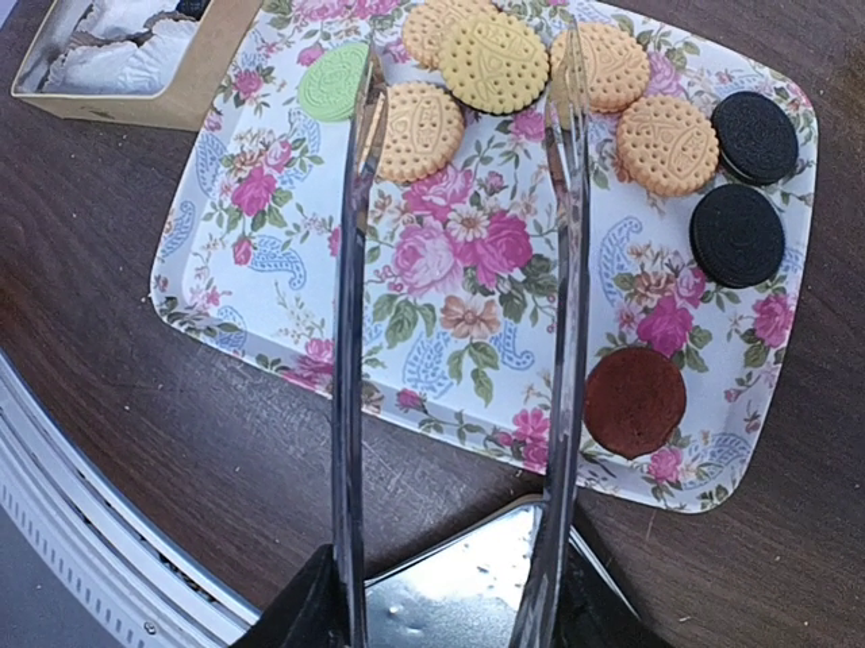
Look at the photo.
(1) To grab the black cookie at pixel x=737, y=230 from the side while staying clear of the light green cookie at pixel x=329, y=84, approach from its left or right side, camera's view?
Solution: right
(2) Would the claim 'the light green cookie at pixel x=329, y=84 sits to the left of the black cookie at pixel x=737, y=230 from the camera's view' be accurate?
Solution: yes
